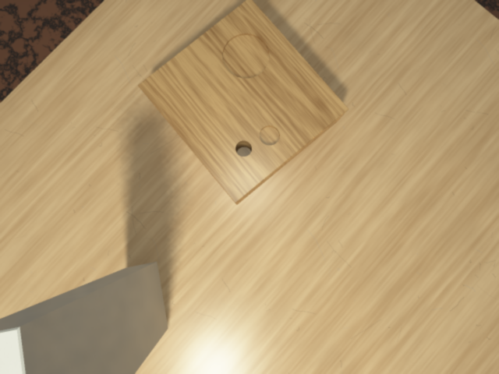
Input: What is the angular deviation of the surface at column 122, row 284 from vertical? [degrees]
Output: around 0 deg
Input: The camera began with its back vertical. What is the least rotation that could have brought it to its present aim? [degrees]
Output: around 85 deg
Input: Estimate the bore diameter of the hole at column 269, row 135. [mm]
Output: around 20 millimetres
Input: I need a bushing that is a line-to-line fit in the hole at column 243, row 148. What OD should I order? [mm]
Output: around 16 millimetres
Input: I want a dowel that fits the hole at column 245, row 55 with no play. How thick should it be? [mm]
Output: around 48 millimetres
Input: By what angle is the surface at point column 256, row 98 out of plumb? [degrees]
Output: around 90 deg
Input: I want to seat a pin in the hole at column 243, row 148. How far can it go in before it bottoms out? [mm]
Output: around 30 millimetres
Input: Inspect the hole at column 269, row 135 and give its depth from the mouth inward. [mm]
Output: around 5 millimetres
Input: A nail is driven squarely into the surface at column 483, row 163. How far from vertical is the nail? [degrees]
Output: around 0 deg
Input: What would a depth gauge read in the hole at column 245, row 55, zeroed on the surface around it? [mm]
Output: around 3 millimetres
